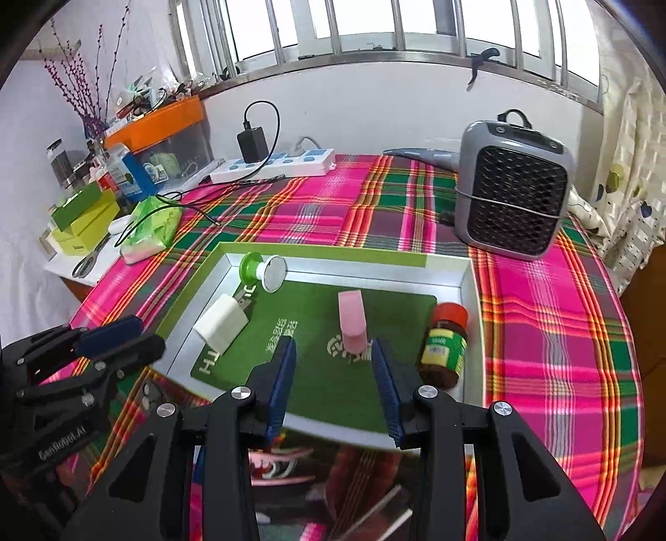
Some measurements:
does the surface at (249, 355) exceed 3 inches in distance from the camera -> Yes.
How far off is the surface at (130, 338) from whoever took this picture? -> Approx. 0.139 metres.
